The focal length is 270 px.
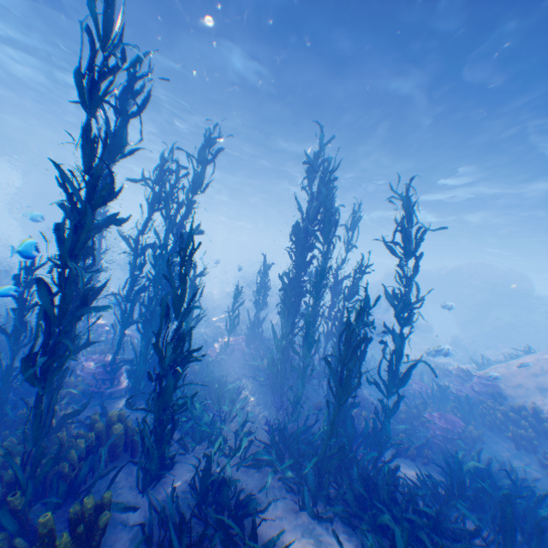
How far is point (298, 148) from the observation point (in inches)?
685

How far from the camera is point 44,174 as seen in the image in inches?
1044

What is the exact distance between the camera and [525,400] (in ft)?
31.8

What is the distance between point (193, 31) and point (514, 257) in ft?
140

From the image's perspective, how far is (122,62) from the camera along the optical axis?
14.0 feet

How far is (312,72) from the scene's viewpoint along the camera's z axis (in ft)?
35.9

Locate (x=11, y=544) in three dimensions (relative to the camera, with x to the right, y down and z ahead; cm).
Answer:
(-352, 363, 368)

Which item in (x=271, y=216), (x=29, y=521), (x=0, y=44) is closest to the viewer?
(x=29, y=521)

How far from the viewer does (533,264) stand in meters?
36.9

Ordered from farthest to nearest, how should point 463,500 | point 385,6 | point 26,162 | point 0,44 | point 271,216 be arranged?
1. point 271,216
2. point 26,162
3. point 0,44
4. point 385,6
5. point 463,500

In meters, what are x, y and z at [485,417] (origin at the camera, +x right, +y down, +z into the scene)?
(7.26, 4.91, 9.38)

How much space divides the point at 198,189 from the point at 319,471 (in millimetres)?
7701

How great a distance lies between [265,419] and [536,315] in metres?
30.2

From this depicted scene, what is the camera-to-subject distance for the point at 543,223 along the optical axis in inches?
866

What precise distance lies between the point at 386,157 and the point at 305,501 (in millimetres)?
17200

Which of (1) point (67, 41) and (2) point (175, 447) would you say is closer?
(2) point (175, 447)

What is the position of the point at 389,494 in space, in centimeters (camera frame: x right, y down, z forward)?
(208, 399, 496)

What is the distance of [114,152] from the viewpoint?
520 centimetres

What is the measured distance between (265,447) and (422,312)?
35857 mm

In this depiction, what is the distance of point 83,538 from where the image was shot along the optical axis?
368cm

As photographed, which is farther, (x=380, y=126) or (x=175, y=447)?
(x=380, y=126)

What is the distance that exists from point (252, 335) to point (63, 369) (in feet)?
23.9
